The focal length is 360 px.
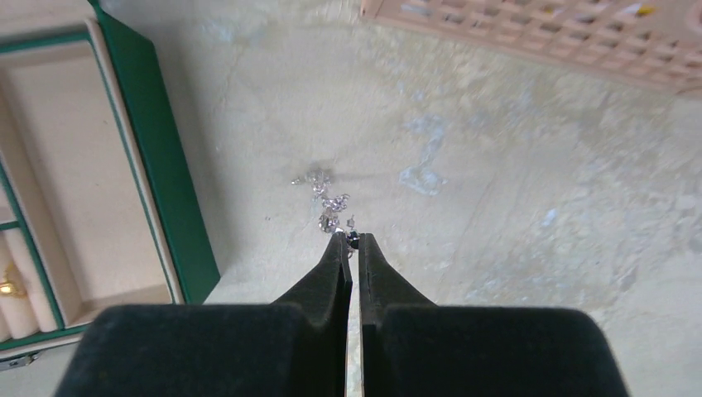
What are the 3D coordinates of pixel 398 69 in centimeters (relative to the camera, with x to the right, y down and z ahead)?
(2.9, -9.7, 25.8)

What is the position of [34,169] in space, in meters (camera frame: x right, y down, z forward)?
(-0.181, -0.020, 0.199)

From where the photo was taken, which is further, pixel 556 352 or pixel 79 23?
pixel 79 23

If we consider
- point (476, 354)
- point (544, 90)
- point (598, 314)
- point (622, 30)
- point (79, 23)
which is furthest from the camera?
point (598, 314)

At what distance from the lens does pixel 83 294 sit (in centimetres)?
21.4

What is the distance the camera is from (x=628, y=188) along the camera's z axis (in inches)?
11.54

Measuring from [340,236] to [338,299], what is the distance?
56 millimetres

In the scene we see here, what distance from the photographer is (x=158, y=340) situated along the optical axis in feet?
0.11

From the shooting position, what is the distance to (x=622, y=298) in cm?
30.9

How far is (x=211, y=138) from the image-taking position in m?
0.25

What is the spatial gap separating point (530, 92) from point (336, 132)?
0.493 feet

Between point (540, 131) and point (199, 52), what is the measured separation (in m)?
0.26

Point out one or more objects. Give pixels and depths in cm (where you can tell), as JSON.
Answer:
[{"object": "small silvery chain", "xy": [328, 198]}, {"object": "green box", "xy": [157, 165], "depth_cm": 20.7}]

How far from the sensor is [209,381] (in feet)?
0.10

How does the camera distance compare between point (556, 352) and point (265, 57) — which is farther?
point (265, 57)

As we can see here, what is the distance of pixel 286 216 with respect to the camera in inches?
10.47

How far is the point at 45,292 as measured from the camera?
20.1 centimetres

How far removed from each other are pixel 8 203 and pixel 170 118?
0.10 metres
